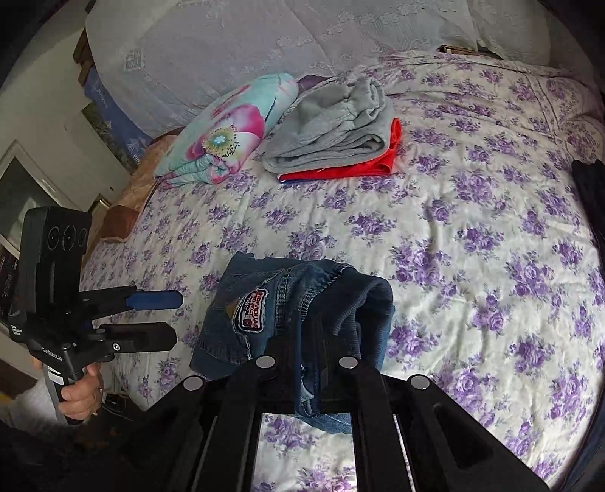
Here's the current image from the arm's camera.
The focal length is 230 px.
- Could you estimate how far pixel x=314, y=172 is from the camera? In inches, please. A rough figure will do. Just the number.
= 16
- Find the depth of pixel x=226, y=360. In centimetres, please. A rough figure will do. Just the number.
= 21
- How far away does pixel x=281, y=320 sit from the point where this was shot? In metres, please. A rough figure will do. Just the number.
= 0.20
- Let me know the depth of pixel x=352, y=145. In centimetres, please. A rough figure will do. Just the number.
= 34
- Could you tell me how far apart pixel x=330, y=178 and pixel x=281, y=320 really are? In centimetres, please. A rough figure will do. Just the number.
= 29
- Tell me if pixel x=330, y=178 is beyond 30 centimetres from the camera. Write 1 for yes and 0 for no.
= 1
